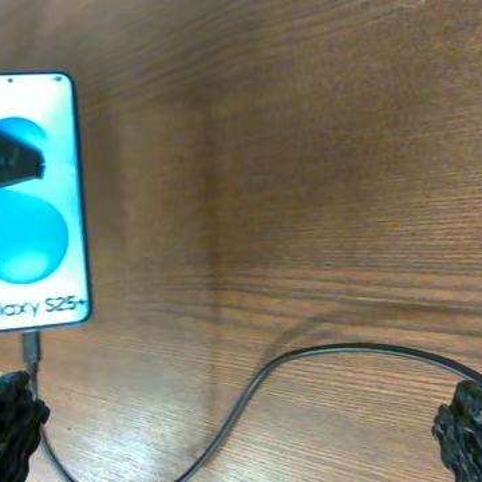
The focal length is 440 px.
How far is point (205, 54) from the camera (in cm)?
29.6
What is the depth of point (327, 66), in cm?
24.3
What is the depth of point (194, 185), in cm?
29.8
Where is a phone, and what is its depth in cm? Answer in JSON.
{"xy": [22, 220], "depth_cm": 26.3}
